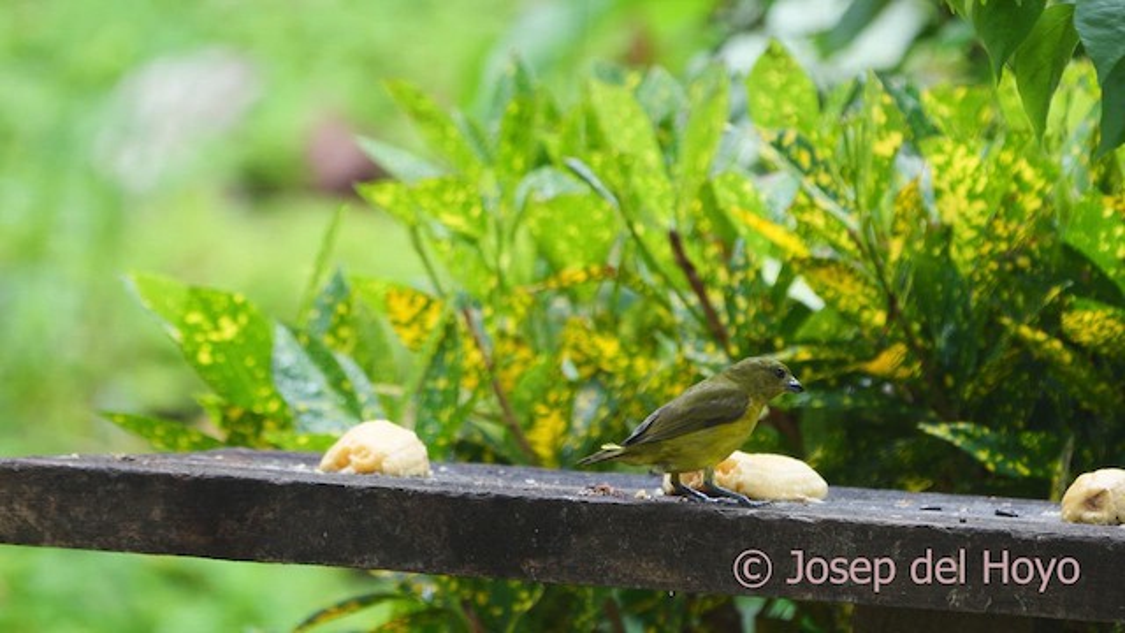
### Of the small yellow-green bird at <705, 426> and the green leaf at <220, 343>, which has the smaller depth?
Should be the small yellow-green bird.

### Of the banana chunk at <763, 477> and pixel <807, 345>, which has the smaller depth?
Should be the banana chunk at <763, 477>.

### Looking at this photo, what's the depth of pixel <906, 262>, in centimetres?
Approximately 137.0 cm.

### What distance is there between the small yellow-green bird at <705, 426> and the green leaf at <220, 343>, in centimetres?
Roughly 35.9 cm.

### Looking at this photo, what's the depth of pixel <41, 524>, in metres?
Looks like 1.119 m.

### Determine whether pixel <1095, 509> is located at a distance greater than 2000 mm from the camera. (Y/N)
N

